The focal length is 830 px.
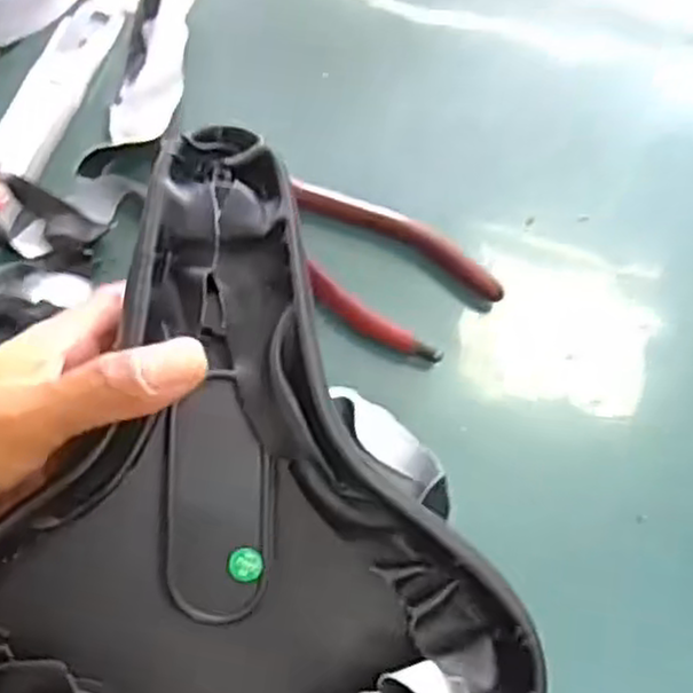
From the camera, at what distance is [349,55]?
409 mm

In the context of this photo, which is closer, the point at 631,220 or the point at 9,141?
the point at 9,141

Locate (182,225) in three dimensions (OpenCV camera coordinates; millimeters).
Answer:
(-54, -39, 271)

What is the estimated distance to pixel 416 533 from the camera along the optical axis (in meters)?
0.254

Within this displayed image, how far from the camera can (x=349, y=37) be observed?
409 mm

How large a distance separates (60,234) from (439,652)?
0.227m

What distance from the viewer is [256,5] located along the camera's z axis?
0.400 metres

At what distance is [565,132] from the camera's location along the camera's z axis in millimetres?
411

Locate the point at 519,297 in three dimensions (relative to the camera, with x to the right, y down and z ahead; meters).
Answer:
(0.069, -0.019, 0.387)

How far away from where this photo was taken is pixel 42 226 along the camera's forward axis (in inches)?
13.82

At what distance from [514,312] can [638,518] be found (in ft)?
0.316

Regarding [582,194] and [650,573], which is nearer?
[650,573]

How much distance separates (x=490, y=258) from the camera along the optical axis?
396mm

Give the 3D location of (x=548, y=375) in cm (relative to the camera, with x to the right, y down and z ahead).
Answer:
(7.8, 1.4, 37.4)

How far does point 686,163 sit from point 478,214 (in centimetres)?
8.9

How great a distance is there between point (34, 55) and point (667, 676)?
37.4 centimetres

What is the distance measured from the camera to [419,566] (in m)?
0.253

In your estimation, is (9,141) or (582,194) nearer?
(9,141)

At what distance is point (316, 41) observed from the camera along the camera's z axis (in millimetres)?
407

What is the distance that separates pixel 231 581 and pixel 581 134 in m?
0.263

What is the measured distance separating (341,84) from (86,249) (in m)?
0.144
